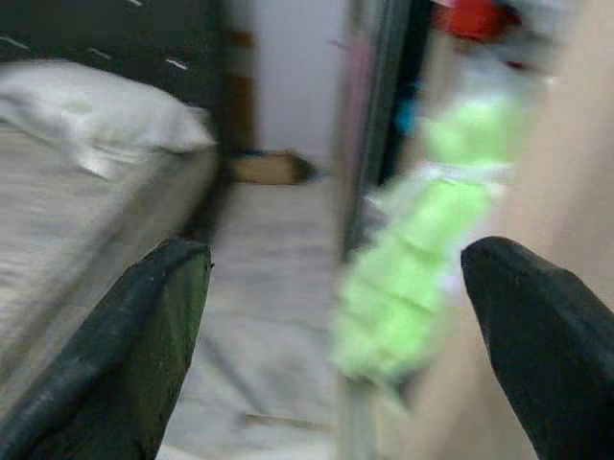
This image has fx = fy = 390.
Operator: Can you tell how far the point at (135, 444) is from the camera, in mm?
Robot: 64
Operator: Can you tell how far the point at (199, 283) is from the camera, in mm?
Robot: 93
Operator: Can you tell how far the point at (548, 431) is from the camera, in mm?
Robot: 71
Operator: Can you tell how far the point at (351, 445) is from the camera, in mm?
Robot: 761
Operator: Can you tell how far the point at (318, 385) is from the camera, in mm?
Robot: 904
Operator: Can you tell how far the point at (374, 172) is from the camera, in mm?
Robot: 987
